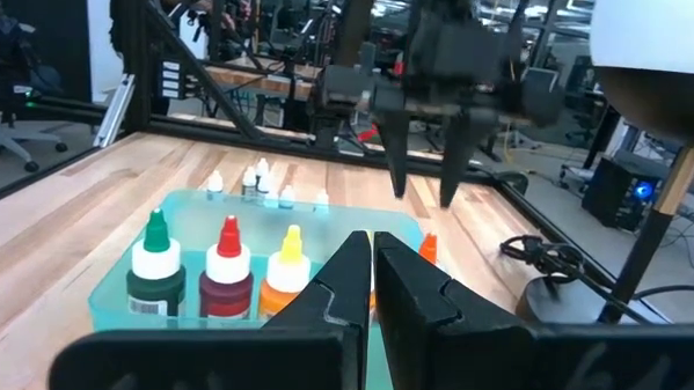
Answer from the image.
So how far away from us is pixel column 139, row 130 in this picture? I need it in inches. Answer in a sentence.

Along the camera's viewing axis, pixel column 139, row 130 is 29.3 inches out.

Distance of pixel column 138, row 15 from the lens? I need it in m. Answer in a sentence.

The depth of pixel column 138, row 15 is 0.666 metres.

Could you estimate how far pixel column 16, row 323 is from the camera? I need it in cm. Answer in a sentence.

Looking through the camera, pixel column 16, row 323 is about 27.9 centimetres away.

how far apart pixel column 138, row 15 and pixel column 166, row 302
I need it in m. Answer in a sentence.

As the crow flies, pixel column 138, row 15 to pixel column 166, row 302 is 0.643 metres.

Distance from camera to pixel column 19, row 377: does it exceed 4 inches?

Yep.

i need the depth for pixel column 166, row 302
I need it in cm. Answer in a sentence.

Seen from the camera, pixel column 166, row 302 lies at a depth of 23.0 centimetres.

